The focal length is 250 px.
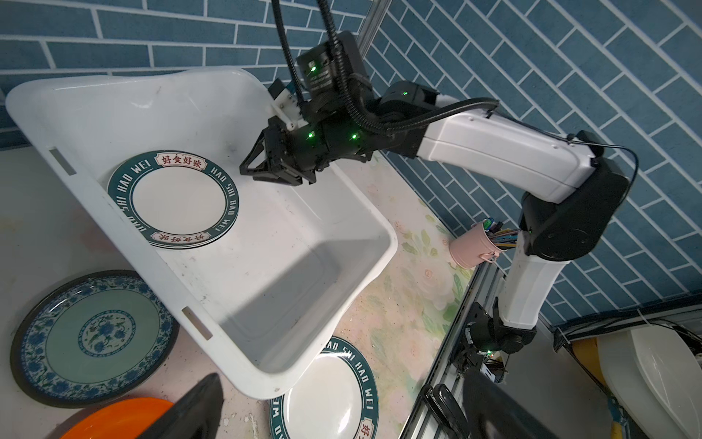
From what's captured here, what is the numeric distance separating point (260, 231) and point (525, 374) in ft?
2.37

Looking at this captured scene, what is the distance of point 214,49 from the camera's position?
477mm

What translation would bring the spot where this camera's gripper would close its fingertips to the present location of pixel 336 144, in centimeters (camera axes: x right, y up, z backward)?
(-0.5, 16.3, -21.7)

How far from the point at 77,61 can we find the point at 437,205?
87.2cm

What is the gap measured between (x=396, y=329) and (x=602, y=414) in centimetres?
69.2

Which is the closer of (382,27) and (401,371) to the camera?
(401,371)

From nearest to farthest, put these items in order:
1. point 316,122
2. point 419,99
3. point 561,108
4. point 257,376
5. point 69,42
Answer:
1. point 257,376
2. point 419,99
3. point 316,122
4. point 69,42
5. point 561,108

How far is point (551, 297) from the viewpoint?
0.75m

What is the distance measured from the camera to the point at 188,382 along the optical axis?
12.94 inches

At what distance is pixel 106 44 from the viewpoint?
1.199ft

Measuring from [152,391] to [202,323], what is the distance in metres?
0.16

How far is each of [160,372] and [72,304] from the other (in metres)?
0.14

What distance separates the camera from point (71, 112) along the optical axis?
0.981 feet

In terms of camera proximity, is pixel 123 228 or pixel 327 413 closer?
pixel 123 228

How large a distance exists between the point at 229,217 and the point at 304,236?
148 mm

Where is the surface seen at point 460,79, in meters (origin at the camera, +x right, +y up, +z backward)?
(0.318, 0.397, -0.654)

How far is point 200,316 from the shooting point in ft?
0.79

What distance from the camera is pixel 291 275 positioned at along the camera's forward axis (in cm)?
46.1

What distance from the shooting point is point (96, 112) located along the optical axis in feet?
1.05

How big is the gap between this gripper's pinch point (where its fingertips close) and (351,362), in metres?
0.36

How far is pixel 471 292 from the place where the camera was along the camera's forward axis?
686mm

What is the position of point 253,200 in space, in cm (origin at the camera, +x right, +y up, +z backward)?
(-17.8, 7.3, -49.5)

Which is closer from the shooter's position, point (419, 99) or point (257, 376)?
point (257, 376)

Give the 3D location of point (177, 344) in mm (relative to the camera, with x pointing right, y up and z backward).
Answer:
(-227, -135, -342)

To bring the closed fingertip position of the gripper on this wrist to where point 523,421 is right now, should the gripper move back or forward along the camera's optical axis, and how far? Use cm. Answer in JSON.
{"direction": "back", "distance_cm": 2.8}

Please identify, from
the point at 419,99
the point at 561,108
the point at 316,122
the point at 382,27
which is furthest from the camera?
the point at 382,27

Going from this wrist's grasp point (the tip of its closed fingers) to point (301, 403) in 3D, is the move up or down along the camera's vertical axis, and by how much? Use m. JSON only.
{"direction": "down", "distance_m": 0.178}
